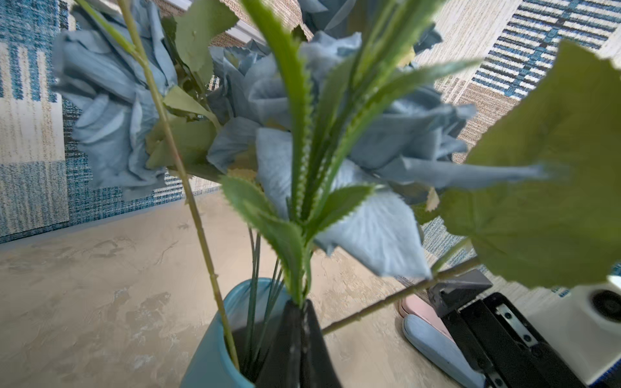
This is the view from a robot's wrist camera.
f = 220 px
Tallying items from right to left across the image, does the large leaf at [542, 229] get tallied before the blue vase at [212, 371]?
Yes.
If the green stem at [139, 54] were in the middle of the frame, which direction, right or left, would the camera turn to put the large leaf at [542, 229] there instead?
Right.
Counting everything to the gripper's left as seen by the camera, is the blue vase at [212, 371] one of the things counted?
Yes.
From which side should air be blown at the green stem at [139, 54] to move it toward the photo's middle, left or right?
Left.
